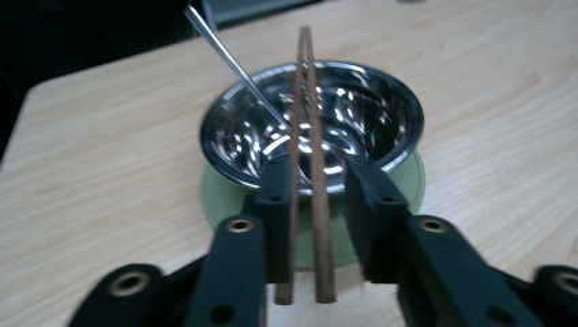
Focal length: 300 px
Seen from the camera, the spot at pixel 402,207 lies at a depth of 0.075 m.
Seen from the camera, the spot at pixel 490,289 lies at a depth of 0.053 m.
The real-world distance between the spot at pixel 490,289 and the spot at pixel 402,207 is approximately 0.026 m.
